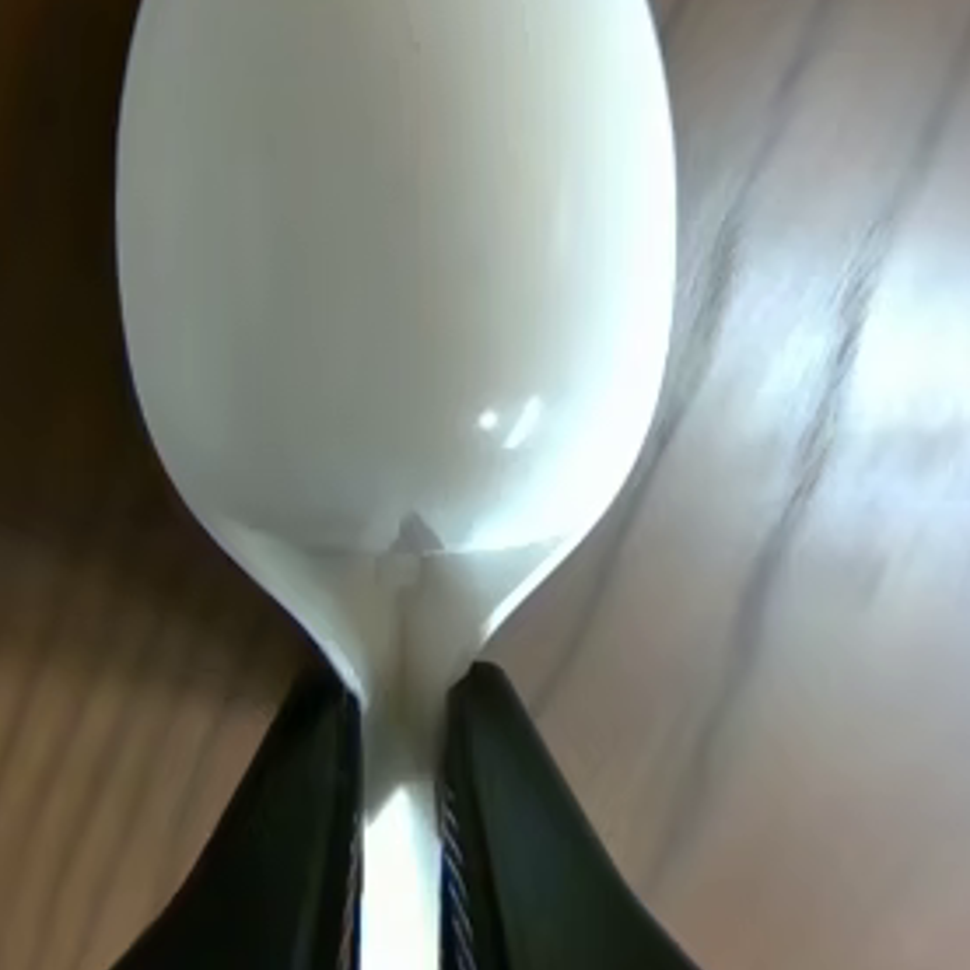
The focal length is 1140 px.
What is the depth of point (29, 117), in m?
0.075
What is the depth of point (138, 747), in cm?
10.4
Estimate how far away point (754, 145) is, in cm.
7.5
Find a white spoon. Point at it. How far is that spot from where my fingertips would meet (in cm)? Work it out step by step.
Where the fingertips would meet: at (376, 759), depth ≈ 9.5 cm
White spoon: at (400, 166), depth ≈ 7.1 cm
Forward = object depth − fingertip depth = 7.1 − 9.5 = -2.4 cm
Right of the fingertips ≈ 0.2 cm
Down from the fingertips ≈ -4.6 cm
Total distance = √(forward² + right² + down²) = √((-2.4)² + 0.2² + (-4.6)²) = 5.2 cm
